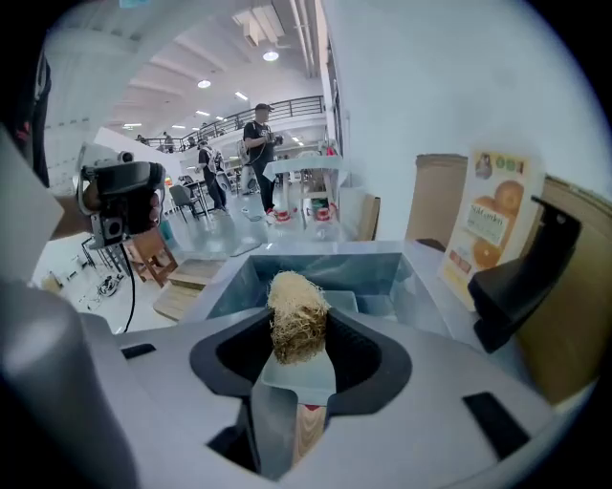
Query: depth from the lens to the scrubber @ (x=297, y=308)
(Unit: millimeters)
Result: about 98 millimeters
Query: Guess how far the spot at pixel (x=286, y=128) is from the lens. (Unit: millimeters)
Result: about 5057 millimeters
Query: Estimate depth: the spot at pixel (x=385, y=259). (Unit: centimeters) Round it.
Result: about 28 centimeters
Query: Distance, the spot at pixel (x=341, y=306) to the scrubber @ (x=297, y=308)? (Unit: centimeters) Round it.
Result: about 25 centimeters
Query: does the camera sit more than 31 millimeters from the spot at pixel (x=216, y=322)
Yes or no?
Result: yes
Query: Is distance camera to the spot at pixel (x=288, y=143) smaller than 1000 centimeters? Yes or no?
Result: yes
